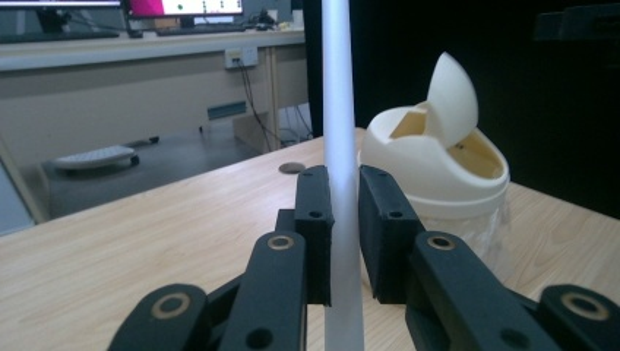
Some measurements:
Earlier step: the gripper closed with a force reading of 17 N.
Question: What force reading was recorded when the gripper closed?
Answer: The recorded gripper force was 17 N.

Question: Depth estimate for the long white plastic tube seen at (341, 146), please.
Answer: 11.7 centimetres.

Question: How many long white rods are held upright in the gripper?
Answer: One.

Question: Measure how far the long white plastic tube seen at (341, 146) and the spot at (62, 262) are from each other.
Answer: 41.6 centimetres.

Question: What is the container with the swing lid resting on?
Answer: The container is on the light wood-grain table.

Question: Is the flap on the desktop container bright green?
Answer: No, it's cream-coloured.

